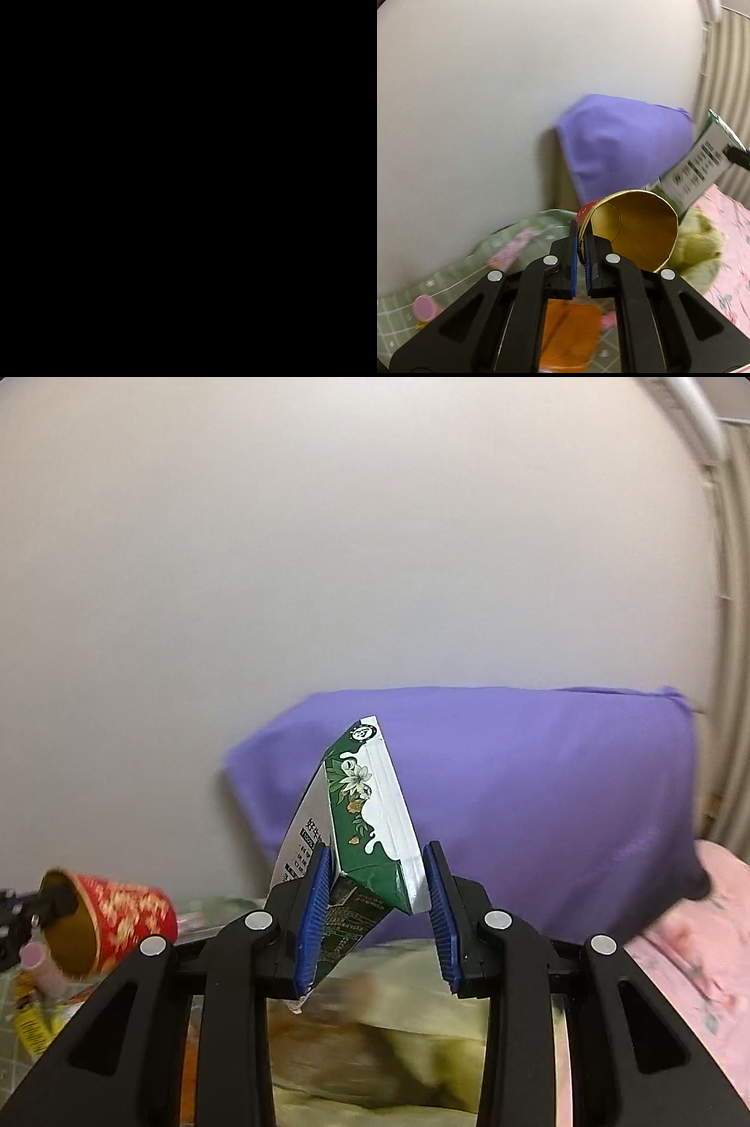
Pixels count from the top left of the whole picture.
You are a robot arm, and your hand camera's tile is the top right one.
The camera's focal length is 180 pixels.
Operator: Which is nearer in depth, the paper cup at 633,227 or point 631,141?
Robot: I'd say the paper cup at 633,227.
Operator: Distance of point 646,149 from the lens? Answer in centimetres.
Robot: 38.1 centimetres or so.
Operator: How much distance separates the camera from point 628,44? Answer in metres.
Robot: The camera is 0.335 metres from point 628,44.
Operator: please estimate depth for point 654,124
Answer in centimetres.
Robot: Close to 43.7 centimetres.
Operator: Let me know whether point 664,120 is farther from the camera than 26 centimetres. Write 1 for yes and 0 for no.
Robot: 1
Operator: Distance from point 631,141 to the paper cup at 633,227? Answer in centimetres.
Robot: Just about 26.9 centimetres.
